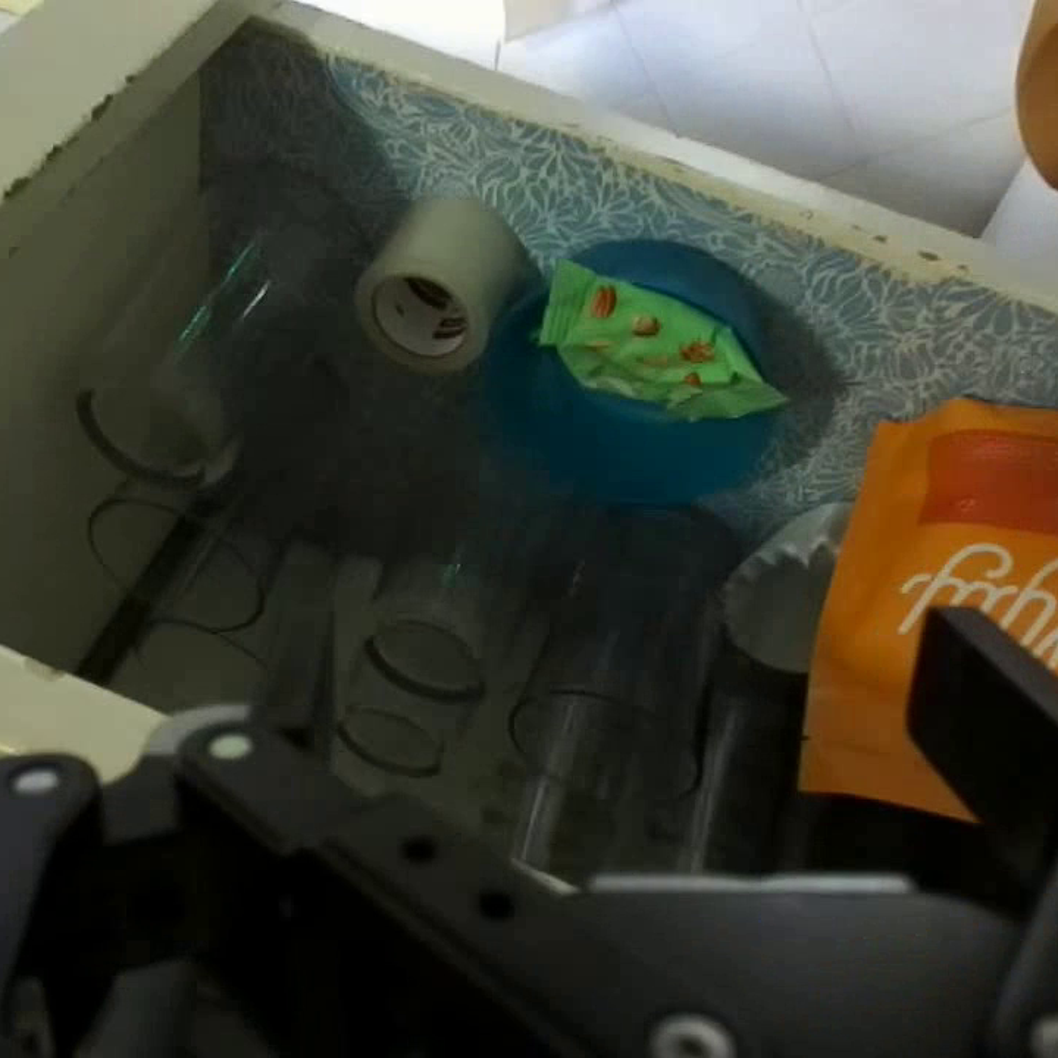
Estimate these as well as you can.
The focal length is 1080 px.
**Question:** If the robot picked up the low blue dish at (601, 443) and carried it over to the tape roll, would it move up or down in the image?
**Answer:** up

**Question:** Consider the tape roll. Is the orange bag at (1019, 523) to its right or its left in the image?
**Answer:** right

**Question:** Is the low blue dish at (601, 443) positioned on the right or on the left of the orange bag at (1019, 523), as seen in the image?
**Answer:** left

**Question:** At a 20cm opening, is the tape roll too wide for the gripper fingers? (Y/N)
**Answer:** N

